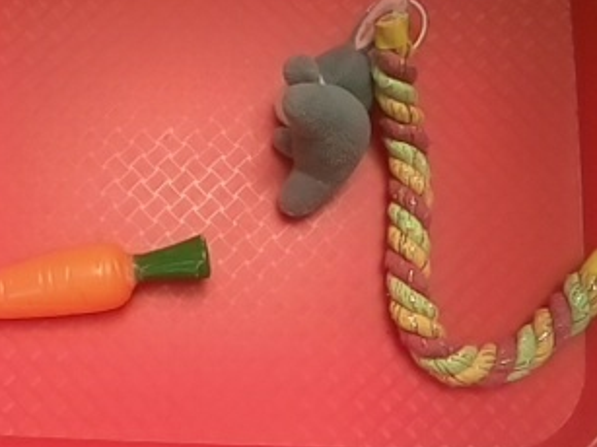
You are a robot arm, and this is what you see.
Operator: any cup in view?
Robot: No, no cup
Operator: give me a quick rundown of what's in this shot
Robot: A toy carrot, a small grey plush and a multicoloured twisted rope lie on a red textured tray.
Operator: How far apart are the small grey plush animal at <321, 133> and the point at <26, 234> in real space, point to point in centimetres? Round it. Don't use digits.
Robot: Thirteen centimetres.
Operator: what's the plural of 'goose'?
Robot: Geese
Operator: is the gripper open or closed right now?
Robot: Can't tell, no gripper visible
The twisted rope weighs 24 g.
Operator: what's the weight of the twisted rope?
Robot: The twisted rope weighs 24 g.
